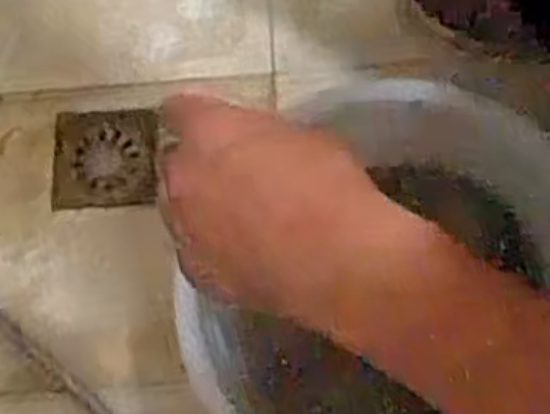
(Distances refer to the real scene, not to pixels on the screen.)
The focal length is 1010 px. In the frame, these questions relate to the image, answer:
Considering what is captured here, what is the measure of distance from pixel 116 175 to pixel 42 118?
0.367 ft

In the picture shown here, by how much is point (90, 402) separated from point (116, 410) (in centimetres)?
2.5

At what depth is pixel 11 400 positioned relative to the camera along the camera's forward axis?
0.93m

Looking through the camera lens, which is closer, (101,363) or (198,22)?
(101,363)

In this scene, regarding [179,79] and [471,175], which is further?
[179,79]

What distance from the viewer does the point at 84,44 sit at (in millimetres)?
1050

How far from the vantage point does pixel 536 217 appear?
0.79 metres

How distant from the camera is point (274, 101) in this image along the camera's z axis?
3.281ft

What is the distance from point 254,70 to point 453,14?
210 mm

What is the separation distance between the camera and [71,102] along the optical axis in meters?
1.02

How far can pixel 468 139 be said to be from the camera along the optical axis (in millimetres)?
833

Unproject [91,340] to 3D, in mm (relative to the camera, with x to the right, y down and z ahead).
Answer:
(-171, 124, 960)

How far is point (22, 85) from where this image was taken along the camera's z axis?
41.07 inches

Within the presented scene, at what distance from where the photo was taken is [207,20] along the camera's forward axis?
105.0 centimetres

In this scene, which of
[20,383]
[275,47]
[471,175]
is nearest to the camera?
[471,175]

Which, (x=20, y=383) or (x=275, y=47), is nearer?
(x=20, y=383)

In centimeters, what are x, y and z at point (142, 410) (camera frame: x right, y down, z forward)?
(-11.9, 18.2, 93.4)

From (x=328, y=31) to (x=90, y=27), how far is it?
0.25 m

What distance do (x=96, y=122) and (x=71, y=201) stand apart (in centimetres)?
8.8

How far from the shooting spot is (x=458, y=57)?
99.4cm

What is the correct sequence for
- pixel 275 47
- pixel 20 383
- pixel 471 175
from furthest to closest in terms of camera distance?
pixel 275 47
pixel 20 383
pixel 471 175

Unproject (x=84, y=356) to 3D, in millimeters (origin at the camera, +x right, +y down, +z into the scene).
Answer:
(-177, 137, 954)

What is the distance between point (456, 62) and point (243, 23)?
22.6 cm
